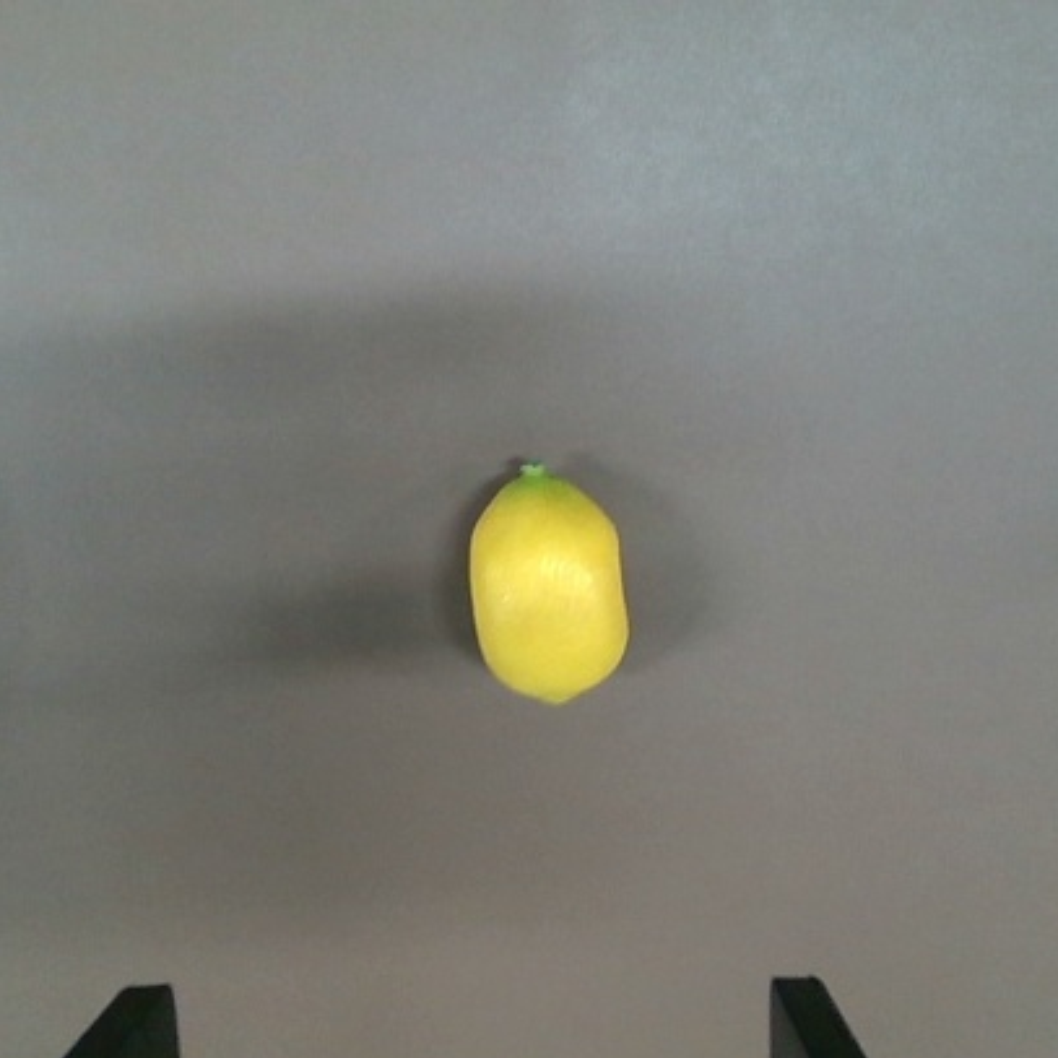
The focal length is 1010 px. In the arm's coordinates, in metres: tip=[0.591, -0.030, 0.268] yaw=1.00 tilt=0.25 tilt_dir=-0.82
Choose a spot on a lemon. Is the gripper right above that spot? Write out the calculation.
Lemon: at (547, 586)
Where the gripper would land: (543, 591)
Gap right in the image ≈ 0.002 m
Gap up in the image ≈ 0.001 m
Image right, in the arm's axes = (cos(yaw), sin(yaw)) = (cos(1.00), sin(1.00)) = (0.540, 0.841)
Image up, in the arm's axes = (-sin(yaw), cos(yaw)) = (-0.841, 0.540)
Move = gap right × image right + gap up × image up = 0.002 × (0.540, 0.841) + 0.001 × (-0.841, 0.540) = (0.000, 0.002) m
New position = tip + move = (0.591, -0.030) + (0.000, 0.002) = (0.591, -0.028) m
Distance to move = √(0.000² + 0.002²) = 0.002 m
Lined up (within 0.02 m)? 0.002 < 0.02, so yes
